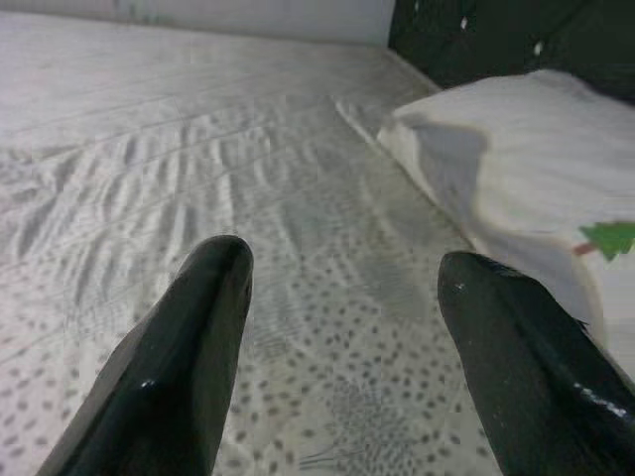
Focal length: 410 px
### Am I right that the pillow at (527, 150) is closer to the camera than the surface at (409, 112), or not?
Yes

### Quick one: the surface at (297, 427) nearer the lens than the surface at (157, 182)?
Yes

### Is it the surface at (404, 138) or the surface at (155, 52) that's farther from the camera? Answer in a sentence.
The surface at (155, 52) lies farther out.

### Need depth of the surface at (545, 186) from the camera. Answer in a sentence.
I'd estimate 43.0 cm.

### Estimate the distance from the camera to the surface at (276, 311). Tell me briefly.
Approximately 39.7 cm.

### how far apart the surface at (297, 427) and the surface at (157, 182)
Tell me briefly.
Just about 38.1 cm.

